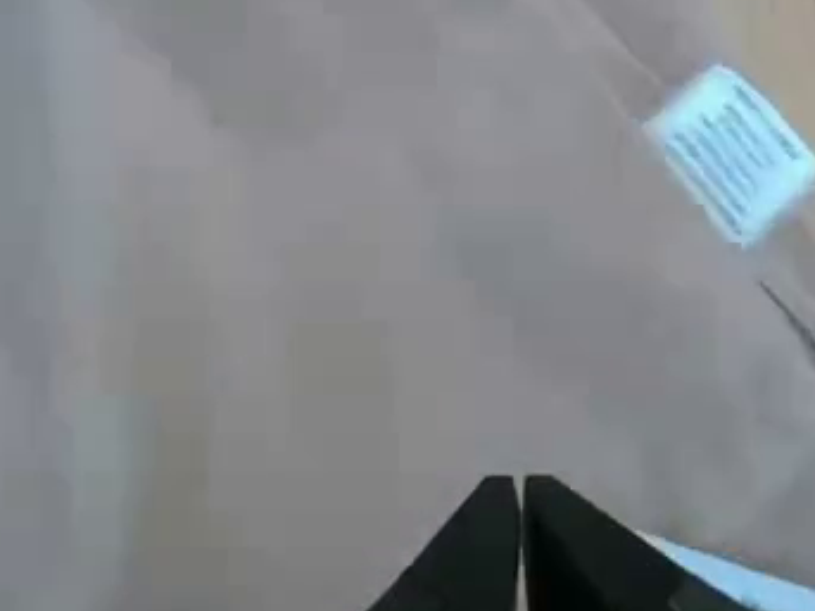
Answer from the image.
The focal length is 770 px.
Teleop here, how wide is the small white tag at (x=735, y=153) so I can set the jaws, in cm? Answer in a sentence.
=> A grasp on the small white tag at (x=735, y=153) requires a jaw opening of about 2.8 cm.
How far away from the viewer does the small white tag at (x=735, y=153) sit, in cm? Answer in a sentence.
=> The depth of the small white tag at (x=735, y=153) is 13.5 cm.
